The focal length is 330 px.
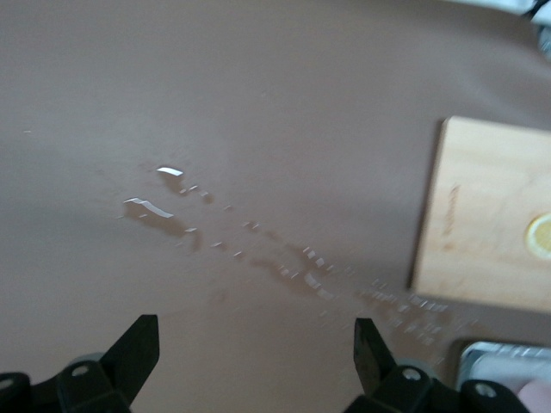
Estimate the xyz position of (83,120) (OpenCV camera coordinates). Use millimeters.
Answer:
(-256, -119, 435)

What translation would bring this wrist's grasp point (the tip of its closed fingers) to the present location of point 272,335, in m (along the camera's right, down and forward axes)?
(0.002, 0.116, 0.306)

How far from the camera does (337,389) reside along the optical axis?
18.93 inches

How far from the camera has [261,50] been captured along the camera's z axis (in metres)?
0.434

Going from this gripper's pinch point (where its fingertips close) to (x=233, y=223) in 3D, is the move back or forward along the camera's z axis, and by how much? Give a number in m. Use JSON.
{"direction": "forward", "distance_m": 0.289}

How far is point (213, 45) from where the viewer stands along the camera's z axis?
0.432 metres

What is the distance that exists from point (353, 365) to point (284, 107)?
375mm

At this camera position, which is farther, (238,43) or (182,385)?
(182,385)

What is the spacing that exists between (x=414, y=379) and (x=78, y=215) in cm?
46.7

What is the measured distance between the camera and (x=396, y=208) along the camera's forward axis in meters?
0.458

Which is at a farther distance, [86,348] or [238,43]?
[86,348]

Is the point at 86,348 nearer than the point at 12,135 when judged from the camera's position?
No

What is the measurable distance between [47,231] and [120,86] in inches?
8.57

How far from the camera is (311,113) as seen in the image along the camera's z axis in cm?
44.3

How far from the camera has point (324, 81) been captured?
44.0 cm

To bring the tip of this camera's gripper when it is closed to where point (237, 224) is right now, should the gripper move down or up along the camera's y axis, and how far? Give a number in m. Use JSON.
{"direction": "up", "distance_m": 0.043}

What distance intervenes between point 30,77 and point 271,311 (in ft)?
1.454

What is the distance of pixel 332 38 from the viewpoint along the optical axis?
43.6cm

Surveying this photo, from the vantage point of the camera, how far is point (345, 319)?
47.1 cm

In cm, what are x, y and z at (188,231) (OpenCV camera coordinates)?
(-12.1, 2.9, 45.3)

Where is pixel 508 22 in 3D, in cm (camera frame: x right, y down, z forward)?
(30.6, -24.9, 44.1)

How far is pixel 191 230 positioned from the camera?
1.486 feet

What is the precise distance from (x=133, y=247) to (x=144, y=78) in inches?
8.84

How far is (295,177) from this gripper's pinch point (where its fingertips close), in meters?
0.307

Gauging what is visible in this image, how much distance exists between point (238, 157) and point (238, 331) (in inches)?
9.56
